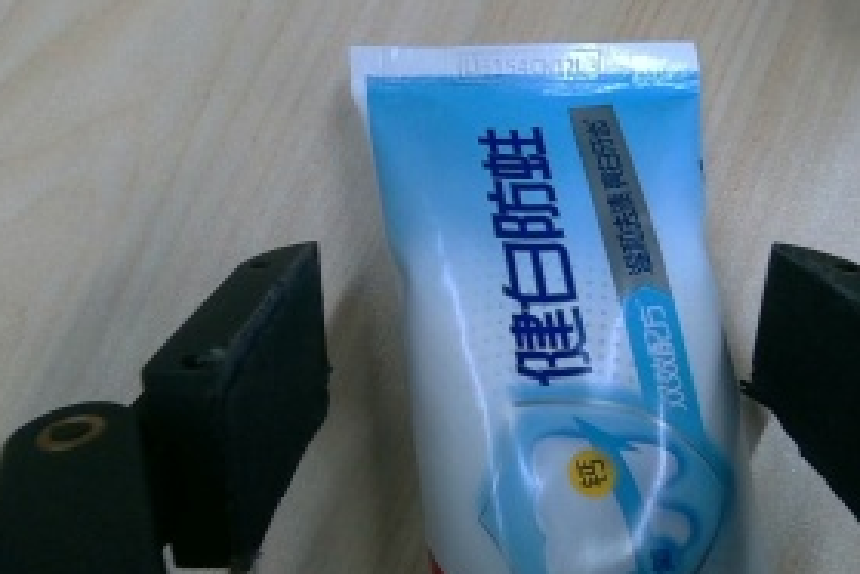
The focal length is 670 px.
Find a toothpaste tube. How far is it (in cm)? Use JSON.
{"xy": [534, 140], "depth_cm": 10.6}
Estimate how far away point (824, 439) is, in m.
0.08
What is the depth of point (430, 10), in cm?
12.8
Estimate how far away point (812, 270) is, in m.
0.08
